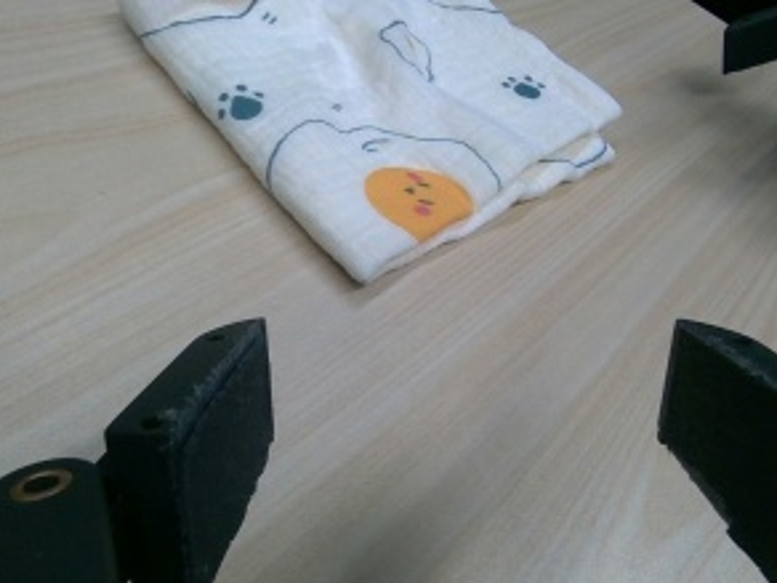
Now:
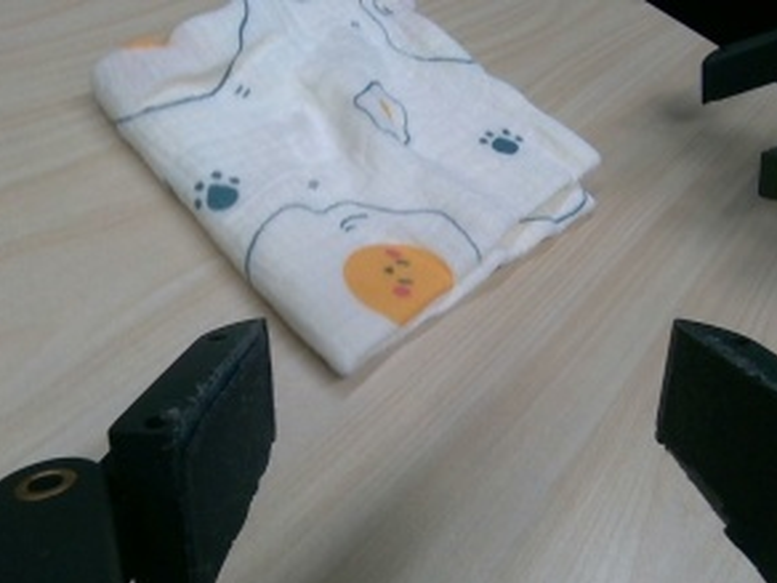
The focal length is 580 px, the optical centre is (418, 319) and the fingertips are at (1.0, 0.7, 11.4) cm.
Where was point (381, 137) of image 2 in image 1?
[406, 69]
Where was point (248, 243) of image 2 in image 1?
[271, 151]
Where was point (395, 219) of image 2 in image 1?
[417, 145]
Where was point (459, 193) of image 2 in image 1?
[481, 126]
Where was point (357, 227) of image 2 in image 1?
[379, 150]
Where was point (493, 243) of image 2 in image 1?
[514, 175]
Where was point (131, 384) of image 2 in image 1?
[147, 276]
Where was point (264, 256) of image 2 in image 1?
[286, 164]
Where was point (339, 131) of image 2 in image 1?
[364, 63]
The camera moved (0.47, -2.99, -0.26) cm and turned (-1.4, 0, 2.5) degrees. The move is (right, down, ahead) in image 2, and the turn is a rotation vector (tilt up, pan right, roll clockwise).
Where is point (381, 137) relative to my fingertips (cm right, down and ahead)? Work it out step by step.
Same point in image 1: (406, 69)
Lens distortion: small
With the camera's turn undone = (406, 69) rotated by (1.4, 0, -2.5) degrees = (395, 53)
Shift in y = 53 - 137 = -84 px
Pixels from centre = 53 - 319 = -266 px
Depth = (focal length * move down - pixels from centre * move ahead) / shift = (580 * (-2.99) - (-266) * (-0.26)) / (-84) = (-1734.2 - 69.16) / (-84) = -1803.36 / (-84) = 21.5 cm
Right of the camera = (x - centre x) * depth / focal length = (381 - 418) * 21.5 / 580 = -1.4 cm
Down from the camera = (y - centre y) * depth / focal length = (137 - 319) * 21.5 / 580 = -6.7 cm
From the fingertips = (right, down, depth) - fingertips = (-1.4, -6.7, 21.5) - (1.0, 0.7, 11.4) = (-2.4, -7.4, 10.1) cm
Is that point where the fingertips would close? no
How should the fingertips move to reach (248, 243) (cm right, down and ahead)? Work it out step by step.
Same point in image 1: (271, 151)
Lens distortion: small
With the camera's turn undone = (271, 151) rotated by (1.4, 0, -2.5) degrees = (262, 142)
Shift in y = 142 - 243 = -101 px
Pixels from centre = 142 - 319 = -177 px
Depth = (focal length * move down - pixels from centre * move ahead) / shift = (580 * (-2.99) - (-177) * (-0.26)) / (-101) = (-1734.2 - 46.02) / (-101) = -1780.22 / (-101) = 17.6 cm
Right of the camera = (x - centre x) * depth / focal length = (248 - 418) * 17.6 / 580 = -5.2 cm
Down from the camera = (y - centre y) * depth / focal length = (243 - 319) * 17.6 / 580 = -2.3 cm
From the fingertips = (right, down, depth) - fingertips = (-5.2, -2.3, 17.6) - (1.0, 0.7, 11.4) = (-6.2, -3.0, 6.2) cm
Is that point where the fingertips would close? no
